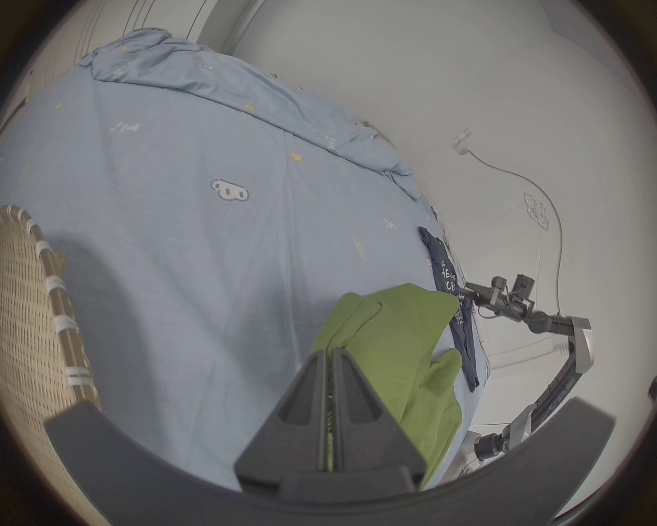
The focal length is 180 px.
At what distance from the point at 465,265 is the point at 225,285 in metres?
1.10

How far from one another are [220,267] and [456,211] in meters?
1.20

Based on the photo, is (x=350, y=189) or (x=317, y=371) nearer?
(x=317, y=371)

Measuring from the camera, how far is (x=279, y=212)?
0.25 metres

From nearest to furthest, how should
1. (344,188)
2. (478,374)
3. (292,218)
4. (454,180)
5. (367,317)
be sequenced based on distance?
(367,317) → (292,218) → (344,188) → (478,374) → (454,180)

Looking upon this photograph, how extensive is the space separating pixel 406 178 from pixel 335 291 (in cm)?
75.3

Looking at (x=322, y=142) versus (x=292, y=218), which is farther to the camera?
(x=322, y=142)

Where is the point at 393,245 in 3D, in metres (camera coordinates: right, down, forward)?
(0.165, -0.046, 0.439)

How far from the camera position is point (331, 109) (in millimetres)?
507

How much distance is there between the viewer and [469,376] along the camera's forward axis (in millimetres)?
431

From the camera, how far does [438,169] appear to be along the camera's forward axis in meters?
1.01

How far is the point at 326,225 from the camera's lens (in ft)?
0.99

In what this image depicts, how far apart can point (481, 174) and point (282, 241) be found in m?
1.22

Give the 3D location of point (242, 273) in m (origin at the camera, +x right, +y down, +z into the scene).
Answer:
(-0.093, 0.010, 0.179)

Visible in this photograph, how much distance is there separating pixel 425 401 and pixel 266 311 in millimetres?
277

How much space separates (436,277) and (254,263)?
57.3cm

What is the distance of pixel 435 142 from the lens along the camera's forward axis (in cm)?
107.0

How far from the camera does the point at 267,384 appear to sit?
146 mm

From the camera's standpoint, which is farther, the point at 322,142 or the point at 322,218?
the point at 322,142

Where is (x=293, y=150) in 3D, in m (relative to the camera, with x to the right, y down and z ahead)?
(-0.079, -0.246, 0.346)

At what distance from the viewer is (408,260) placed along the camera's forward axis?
0.46 metres

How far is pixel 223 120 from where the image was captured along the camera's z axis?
0.25 metres

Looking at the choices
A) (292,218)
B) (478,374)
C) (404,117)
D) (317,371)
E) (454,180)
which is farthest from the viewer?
(404,117)
